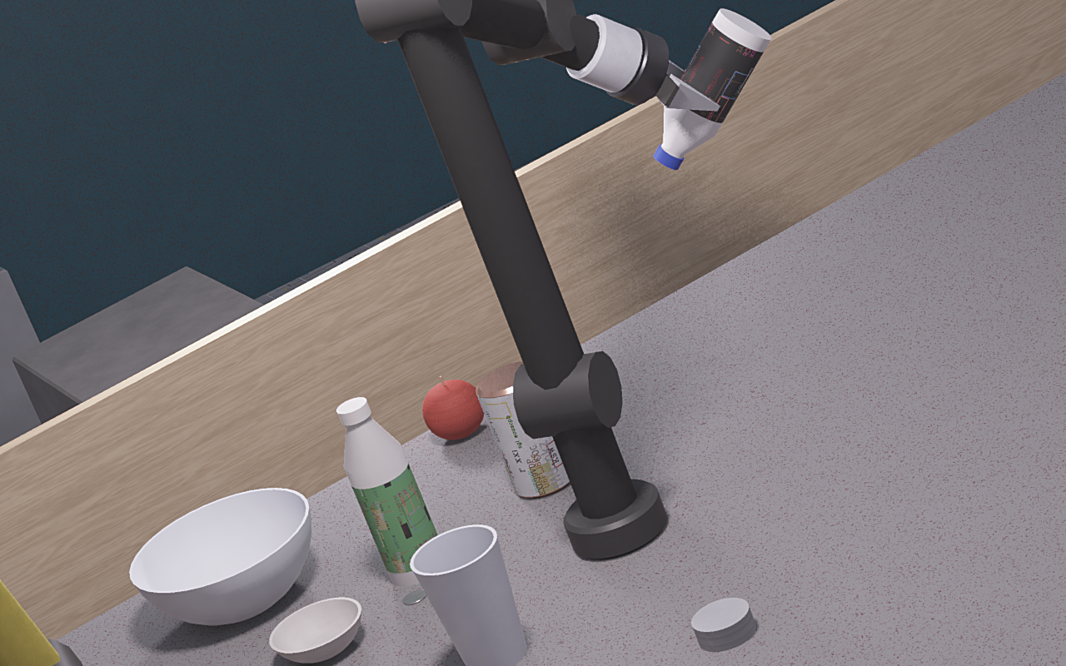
Q1. Estimate how far from the lens the cylinder at [724, 624] is. A rough figure will do. Reply in plain English.
A1. Roughly 8 ft.

Q2. Find the distance between the coin at [414, 597] and the camera. A rough figure will do. Reply in plain English.
A2. Roughly 9 ft from the viewpoint.

Q3. Where along the depth axis is the bottle at [385, 490], counting from the camera? A rough figure will do. Reply in plain English.
A3. Somewhere near 9 ft.

Q4. Find the depth of the point at [311, 637]. A rough figure will do. Reply in plain English.
A4. The point at [311, 637] sits about 9 ft away.

Q5. So is the point at [132, 588] further from the camera than 4.9 ft, would you say?
A5. yes

Q6. Say which is nearer to the lens: the point at [589, 333] or the point at [823, 390]. Reply in plain English.
A6. The nearer one is the point at [823, 390].

